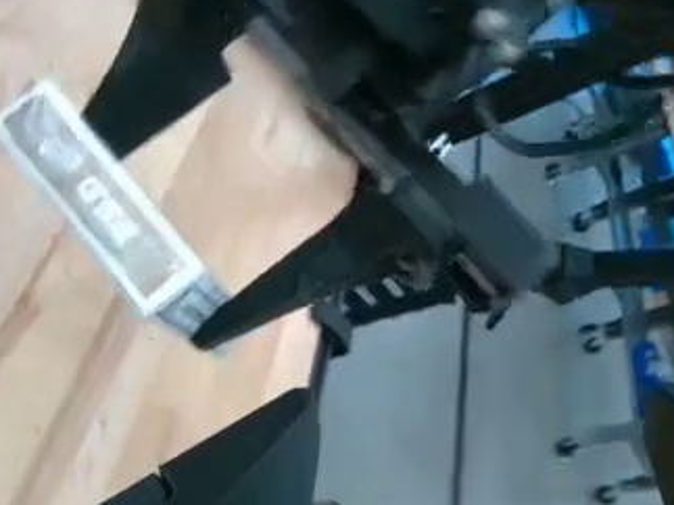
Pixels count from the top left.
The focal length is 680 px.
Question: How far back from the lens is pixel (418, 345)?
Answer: 259.3 centimetres.

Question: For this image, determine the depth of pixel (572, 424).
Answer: 377.9 centimetres.

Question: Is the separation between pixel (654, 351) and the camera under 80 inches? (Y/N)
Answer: N.

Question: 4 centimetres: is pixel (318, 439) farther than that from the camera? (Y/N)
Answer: Y.

